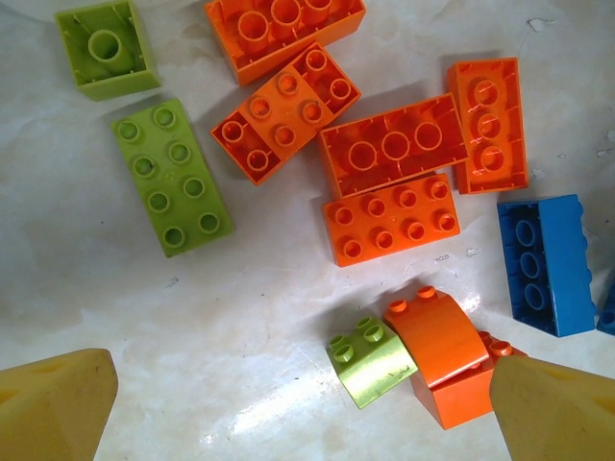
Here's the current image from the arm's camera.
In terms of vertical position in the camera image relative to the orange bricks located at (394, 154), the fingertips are further down.
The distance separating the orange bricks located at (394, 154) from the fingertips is 0.114 metres.
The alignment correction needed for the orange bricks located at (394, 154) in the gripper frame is 0.041 metres to the right and 0.029 metres up.
